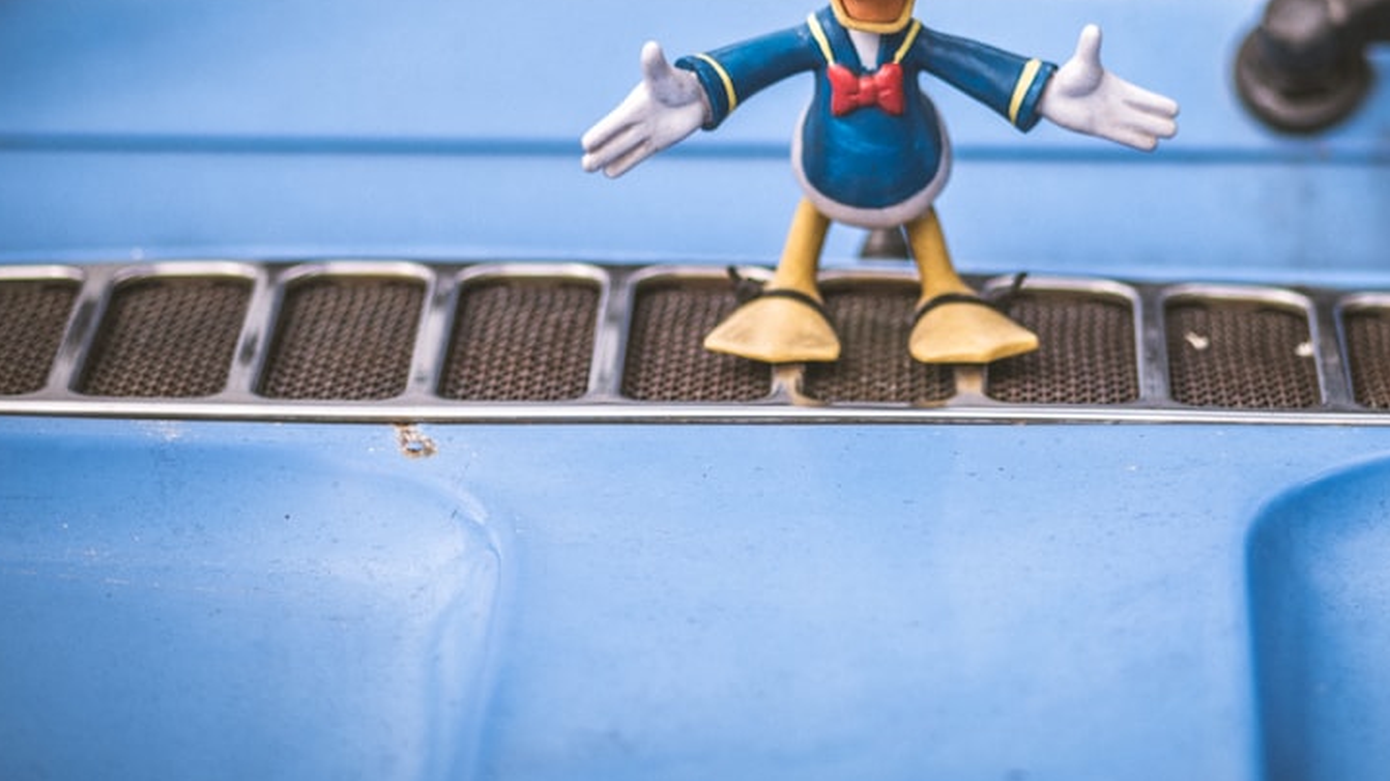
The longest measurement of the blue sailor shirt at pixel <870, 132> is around 7.7 centimeters.
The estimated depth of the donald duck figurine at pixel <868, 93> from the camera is 66.2 centimeters.
